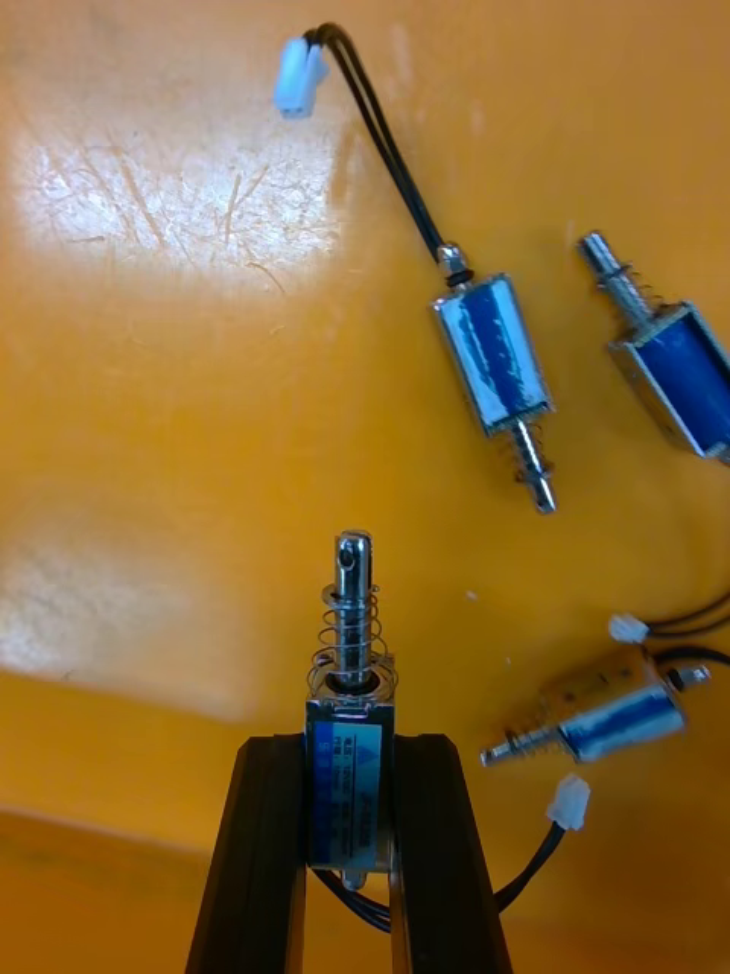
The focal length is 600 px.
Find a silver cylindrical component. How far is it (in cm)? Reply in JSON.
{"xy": [616, 279], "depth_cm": 12.2}
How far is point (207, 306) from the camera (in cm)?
13.5
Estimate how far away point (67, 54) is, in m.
0.12
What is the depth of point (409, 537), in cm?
14.9
